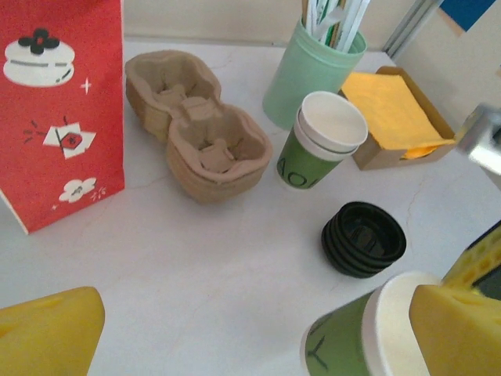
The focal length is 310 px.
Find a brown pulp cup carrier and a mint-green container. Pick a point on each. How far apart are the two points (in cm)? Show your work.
Brown pulp cup carrier: pixel (220, 152), depth ~ 38.7 cm
Mint-green container: pixel (311, 66), depth ~ 42.5 cm
Offset in the image plane ~ 17.4 cm
Depth offset = 42.5 - 38.7 = 3.8 cm
Distance = sqrt(offset in the image plane**2 + depth offset**2) = sqrt(17.4**2 + 3.8**2) = 17.8 cm
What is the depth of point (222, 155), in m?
0.386
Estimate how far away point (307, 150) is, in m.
0.370
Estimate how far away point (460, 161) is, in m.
0.631
